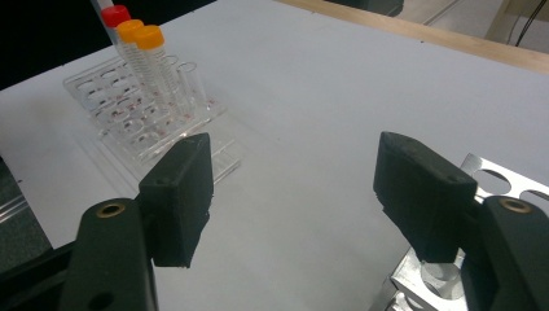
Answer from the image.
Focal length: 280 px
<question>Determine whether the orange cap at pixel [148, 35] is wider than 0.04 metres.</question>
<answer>no</answer>
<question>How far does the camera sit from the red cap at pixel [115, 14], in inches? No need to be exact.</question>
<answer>9 inches</answer>
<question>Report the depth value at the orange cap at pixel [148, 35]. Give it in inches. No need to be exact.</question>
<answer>8 inches</answer>
